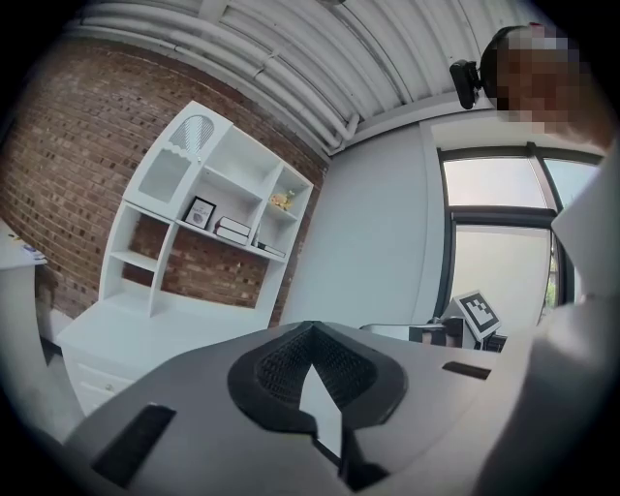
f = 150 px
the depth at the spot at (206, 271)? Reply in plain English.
The camera is separated from the spot at (206, 271) by 910 millimetres.
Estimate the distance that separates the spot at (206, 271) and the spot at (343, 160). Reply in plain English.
Straight-line distance, the spot at (206, 271) to the spot at (343, 160): 1743 millimetres.
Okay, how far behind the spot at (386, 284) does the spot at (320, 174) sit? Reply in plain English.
Relative to the spot at (386, 284), the spot at (320, 174) is further back by 795 millimetres.
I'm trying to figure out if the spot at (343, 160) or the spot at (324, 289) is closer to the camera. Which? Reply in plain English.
When the spot at (343, 160) and the spot at (324, 289) are compared by distance to the camera, the closer is the spot at (324, 289).
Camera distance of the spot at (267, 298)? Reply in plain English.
As far as I can tell, the spot at (267, 298) is 1018 millimetres from the camera.
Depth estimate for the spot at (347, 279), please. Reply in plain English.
In this image, the depth of the spot at (347, 279) is roughly 1005 millimetres.
